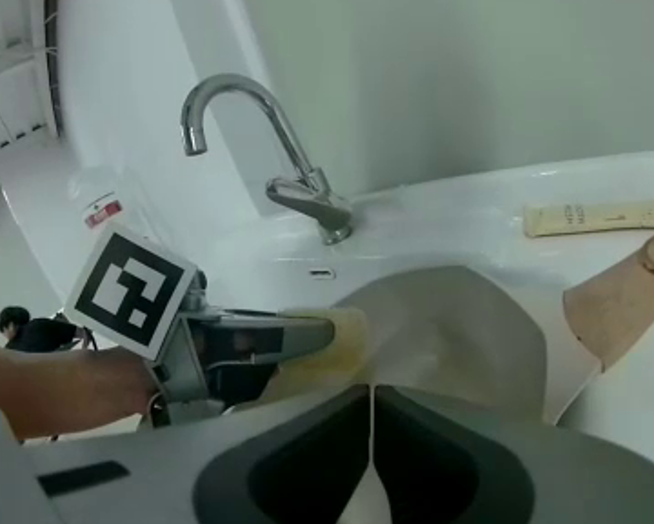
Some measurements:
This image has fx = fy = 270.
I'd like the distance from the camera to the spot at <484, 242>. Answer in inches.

I'd estimate 9.8 inches.

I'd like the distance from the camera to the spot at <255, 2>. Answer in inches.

I'd estimate 18.0 inches.

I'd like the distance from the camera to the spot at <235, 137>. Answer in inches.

I'd estimate 21.2 inches.

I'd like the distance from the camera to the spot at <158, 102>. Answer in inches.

I'd estimate 24.0 inches.

